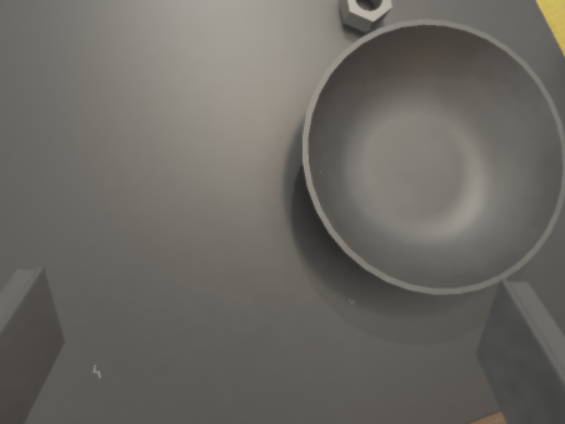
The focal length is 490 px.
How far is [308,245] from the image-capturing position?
279mm

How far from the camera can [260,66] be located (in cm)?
28.6

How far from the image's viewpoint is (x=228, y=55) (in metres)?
0.283

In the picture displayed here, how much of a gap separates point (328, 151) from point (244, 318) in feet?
0.336

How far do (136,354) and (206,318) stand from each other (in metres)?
0.041

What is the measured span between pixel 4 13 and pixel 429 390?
1.039 ft

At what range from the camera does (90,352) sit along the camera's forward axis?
0.253m

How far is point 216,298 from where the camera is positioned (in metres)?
0.267

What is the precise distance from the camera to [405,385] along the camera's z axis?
27.9cm

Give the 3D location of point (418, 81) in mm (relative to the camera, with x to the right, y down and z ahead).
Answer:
(79, -76, 290)

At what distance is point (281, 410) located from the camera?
266 mm

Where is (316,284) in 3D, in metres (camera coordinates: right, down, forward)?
(0.019, 0.041, 0.277)

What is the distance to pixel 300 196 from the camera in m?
0.281
